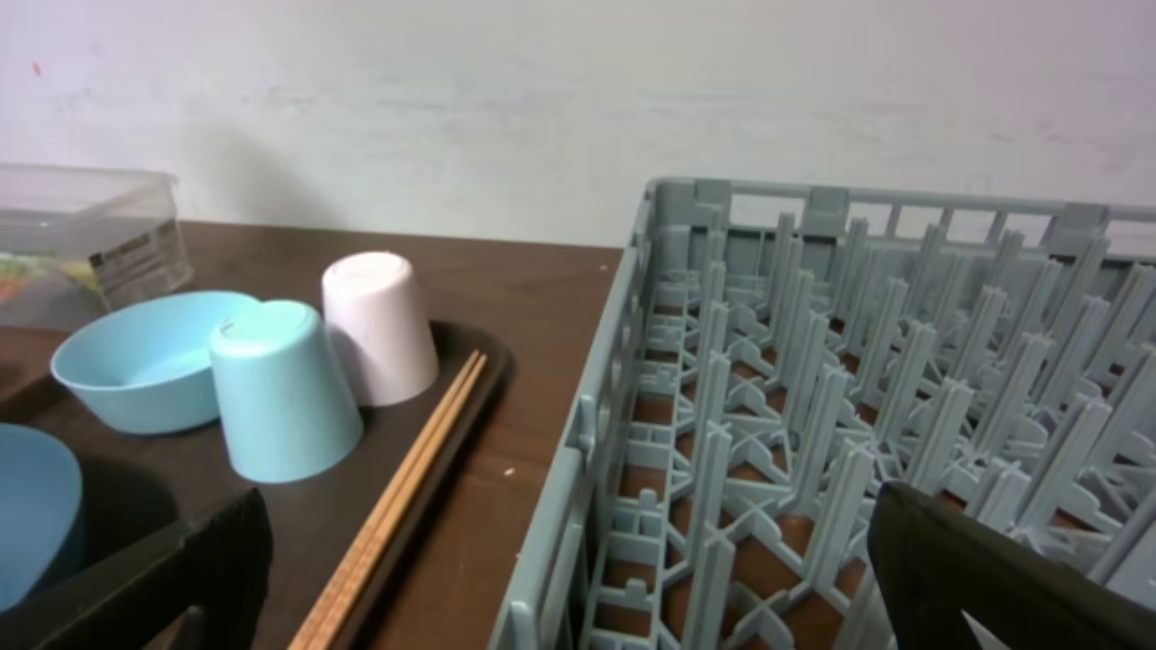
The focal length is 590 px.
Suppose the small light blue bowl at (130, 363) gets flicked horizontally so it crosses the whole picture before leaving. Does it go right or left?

right

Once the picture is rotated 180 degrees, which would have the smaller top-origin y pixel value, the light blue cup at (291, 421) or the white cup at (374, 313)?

the light blue cup

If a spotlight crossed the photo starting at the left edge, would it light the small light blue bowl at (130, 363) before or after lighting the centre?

before

